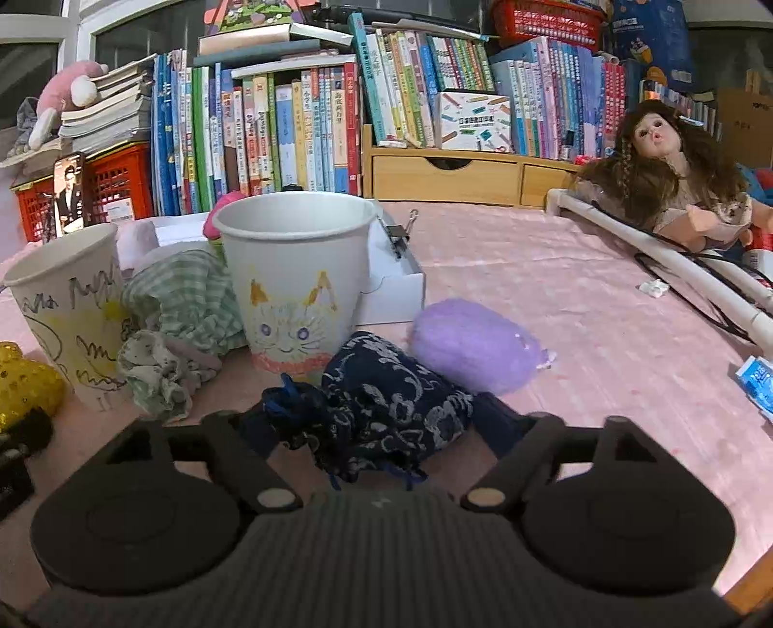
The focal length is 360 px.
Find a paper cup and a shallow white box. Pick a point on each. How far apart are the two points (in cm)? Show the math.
Paper cup: at (296, 249), depth ~ 13.2 cm
Shallow white box: at (393, 297), depth ~ 22.6 cm
Gap across the image ~ 4.2 cm
Depth gap = 22.6 - 13.2 = 9.4 cm
Distance = sqrt(gap across the image**2 + depth gap**2) = sqrt(4.2**2 + 9.4**2) = 10.3 cm
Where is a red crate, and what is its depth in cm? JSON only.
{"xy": [119, 173], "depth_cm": 45.2}
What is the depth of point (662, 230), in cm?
28.9
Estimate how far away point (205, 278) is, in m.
0.167
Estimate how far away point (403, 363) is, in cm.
13.6
